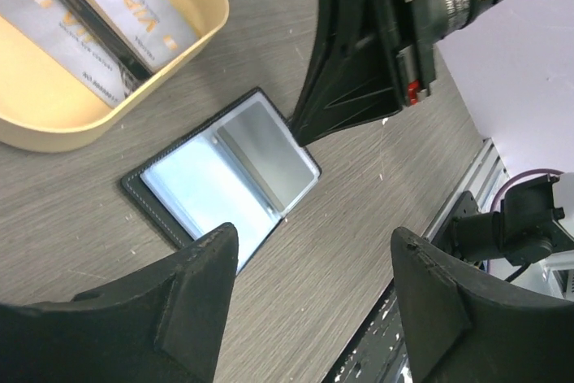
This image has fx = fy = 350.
Question: Which half of the photo would a careless crop have to discard to lose the part of the tan tray at (40, 112), right or left?
Answer: left

Question: If the tan tray at (40, 112) slid sideways at a constant speed, which way, right or left, would get it out of the photo later?
Answer: right

Question: Stitching this image onto the right end of a panorama, would the grey credit card at (36, 12) sit nearer the stitch line than the far edge?
Answer: yes

